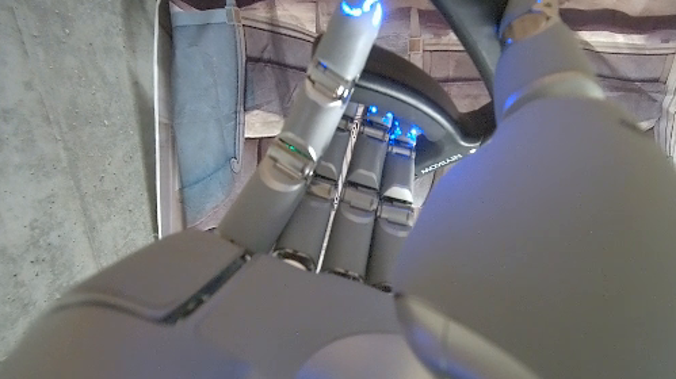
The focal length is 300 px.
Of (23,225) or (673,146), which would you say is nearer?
(23,225)

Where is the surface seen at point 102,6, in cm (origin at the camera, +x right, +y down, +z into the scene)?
(-38.1, -27.6, 55.1)

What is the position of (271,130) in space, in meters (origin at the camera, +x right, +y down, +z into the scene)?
(-0.132, -0.111, 0.644)

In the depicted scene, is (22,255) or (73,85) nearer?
(22,255)

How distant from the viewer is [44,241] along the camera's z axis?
430mm

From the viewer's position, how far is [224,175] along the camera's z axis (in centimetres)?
64.0

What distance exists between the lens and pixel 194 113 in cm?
59.7

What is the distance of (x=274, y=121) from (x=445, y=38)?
0.359m

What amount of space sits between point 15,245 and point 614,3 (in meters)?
0.990

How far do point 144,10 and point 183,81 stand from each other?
18.9cm

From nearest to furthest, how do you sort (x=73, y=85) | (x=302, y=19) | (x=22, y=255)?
(x=22, y=255)
(x=73, y=85)
(x=302, y=19)

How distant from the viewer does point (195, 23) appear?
1.903 ft

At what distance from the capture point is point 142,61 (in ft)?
2.108

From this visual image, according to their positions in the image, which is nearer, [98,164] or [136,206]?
[98,164]

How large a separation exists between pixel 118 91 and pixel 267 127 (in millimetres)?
250

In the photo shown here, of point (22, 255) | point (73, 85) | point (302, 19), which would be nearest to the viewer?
point (22, 255)

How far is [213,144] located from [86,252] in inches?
9.87

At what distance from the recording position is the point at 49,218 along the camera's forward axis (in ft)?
1.440

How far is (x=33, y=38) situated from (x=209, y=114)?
0.748ft

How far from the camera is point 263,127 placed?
64.4 centimetres

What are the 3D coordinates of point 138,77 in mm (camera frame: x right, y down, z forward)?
(-376, -196, 631)

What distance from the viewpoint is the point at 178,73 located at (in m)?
0.583

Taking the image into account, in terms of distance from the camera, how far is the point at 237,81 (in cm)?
62.0
